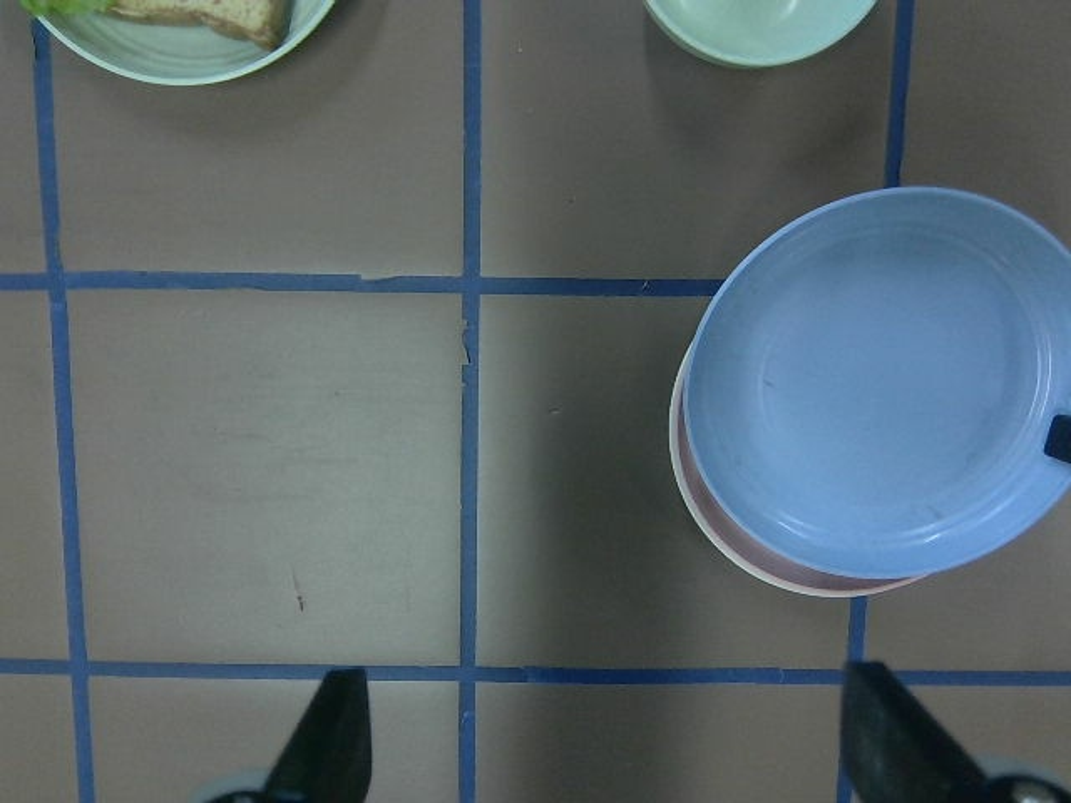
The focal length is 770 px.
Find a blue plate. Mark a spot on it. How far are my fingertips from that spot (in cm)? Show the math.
Where the fingertips would meet: at (599, 682), depth ≈ 16.0 cm
Blue plate: at (879, 377), depth ≈ 40.9 cm
Ahead = object depth - fingertip depth = 40.9 - 16.0 = 24.9 cm
Right of the fingertips ≈ 16.6 cm
Down from the fingertips ≈ -7.1 cm
Total distance = sqrt(ahead^2 + right^2 + down^2) = sqrt(24.9^2 + 16.6^2 + (-7.1)^2) = 30.8 cm
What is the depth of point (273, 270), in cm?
45.7
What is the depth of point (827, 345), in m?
0.405
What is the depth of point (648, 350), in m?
0.465
